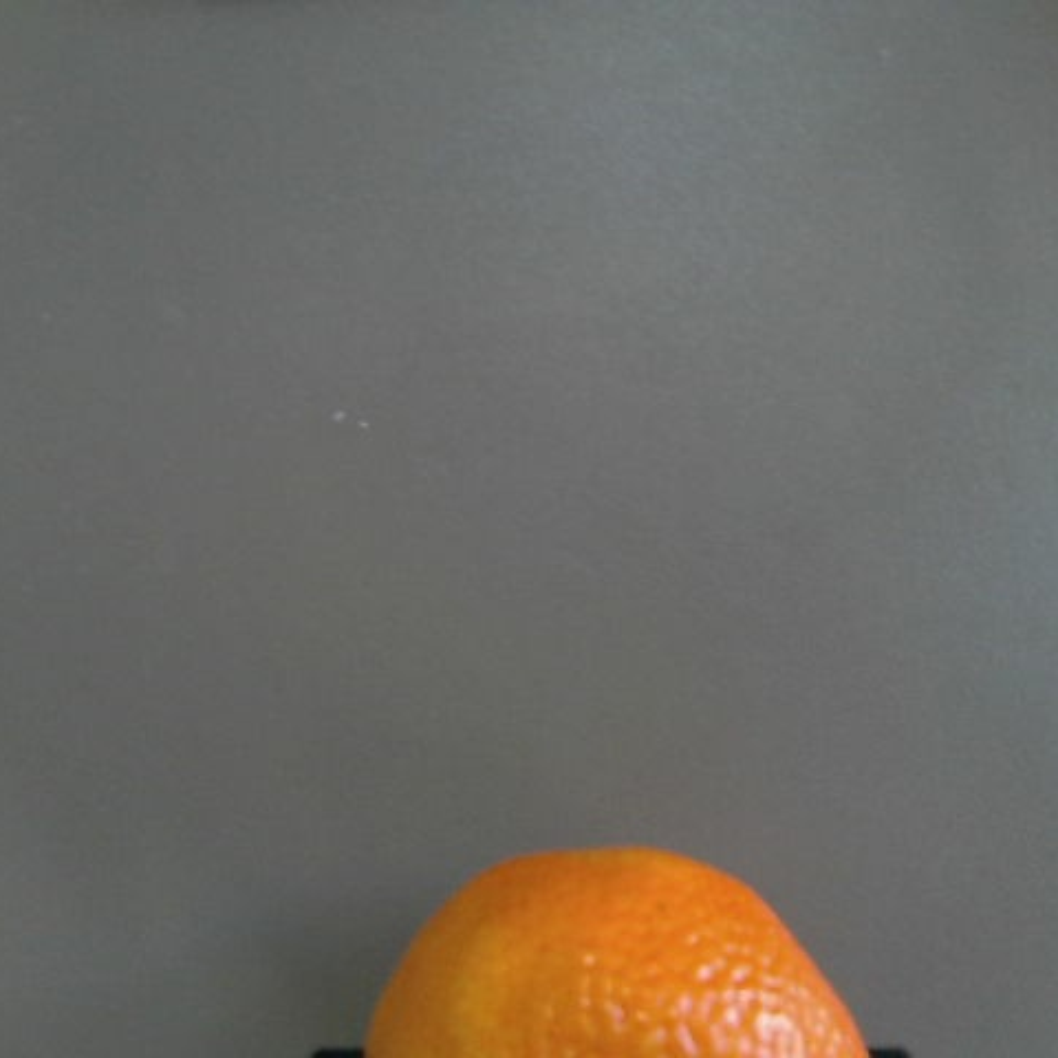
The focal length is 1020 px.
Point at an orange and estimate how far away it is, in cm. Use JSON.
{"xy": [596, 953], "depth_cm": 12.6}
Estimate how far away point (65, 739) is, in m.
0.194
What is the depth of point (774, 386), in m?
0.196
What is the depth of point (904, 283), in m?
0.197
